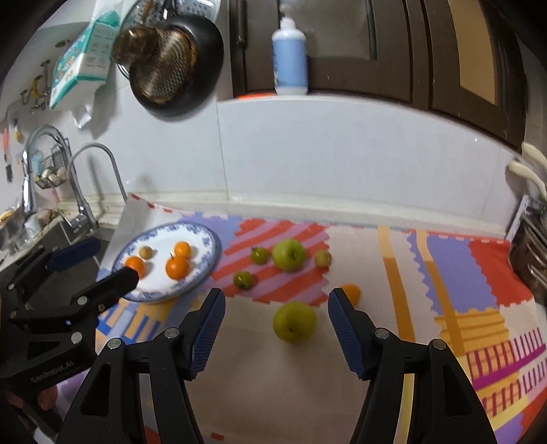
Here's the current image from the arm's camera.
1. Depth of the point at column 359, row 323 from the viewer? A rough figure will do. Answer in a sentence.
The depth is 3 inches.
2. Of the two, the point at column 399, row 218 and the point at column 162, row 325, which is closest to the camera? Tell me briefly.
the point at column 162, row 325
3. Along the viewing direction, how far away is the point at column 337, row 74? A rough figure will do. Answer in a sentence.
I'd estimate 12 inches.
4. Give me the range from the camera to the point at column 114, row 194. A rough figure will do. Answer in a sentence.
It's about 20 inches away.
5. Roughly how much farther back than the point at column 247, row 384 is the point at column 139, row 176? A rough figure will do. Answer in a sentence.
The gap is 11 inches.
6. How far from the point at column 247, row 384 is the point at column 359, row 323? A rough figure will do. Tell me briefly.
Around 7 inches.
